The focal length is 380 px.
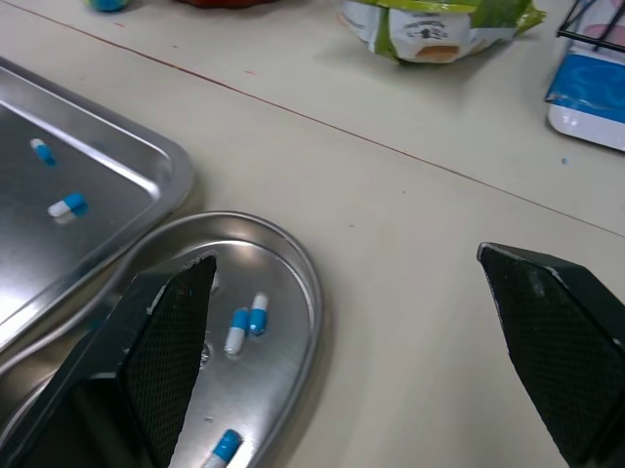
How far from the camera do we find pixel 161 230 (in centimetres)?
20.6

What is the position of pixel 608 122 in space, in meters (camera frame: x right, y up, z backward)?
(0.211, 0.081, -0.270)

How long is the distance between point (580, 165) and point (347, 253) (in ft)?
0.626

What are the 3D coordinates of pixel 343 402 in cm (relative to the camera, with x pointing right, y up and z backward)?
(1.2, -7.2, -16.4)

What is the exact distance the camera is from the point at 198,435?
15.8cm

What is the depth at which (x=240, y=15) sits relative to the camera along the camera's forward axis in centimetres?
43.0

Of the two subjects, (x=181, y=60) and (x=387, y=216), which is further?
(x=181, y=60)

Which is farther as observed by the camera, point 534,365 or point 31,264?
point 31,264

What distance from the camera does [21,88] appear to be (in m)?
0.303

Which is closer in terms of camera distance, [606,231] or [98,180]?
[606,231]

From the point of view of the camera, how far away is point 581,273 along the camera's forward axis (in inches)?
2.82

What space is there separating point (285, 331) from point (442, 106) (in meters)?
0.235

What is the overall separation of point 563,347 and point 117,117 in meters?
0.294

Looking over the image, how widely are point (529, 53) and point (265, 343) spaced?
0.386 m

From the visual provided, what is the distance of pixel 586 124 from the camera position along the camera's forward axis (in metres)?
0.277

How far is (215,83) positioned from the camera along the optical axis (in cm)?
33.4

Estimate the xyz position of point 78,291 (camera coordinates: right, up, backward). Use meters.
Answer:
(-0.112, -0.027, -0.180)

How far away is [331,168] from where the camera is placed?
0.263 metres

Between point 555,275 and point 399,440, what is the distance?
4.39 inches

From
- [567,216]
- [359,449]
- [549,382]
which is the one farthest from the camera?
[567,216]

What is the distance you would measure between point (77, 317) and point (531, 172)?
289 mm

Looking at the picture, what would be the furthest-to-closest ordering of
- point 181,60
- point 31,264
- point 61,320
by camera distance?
point 181,60, point 31,264, point 61,320

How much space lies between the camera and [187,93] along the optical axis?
32.3 cm
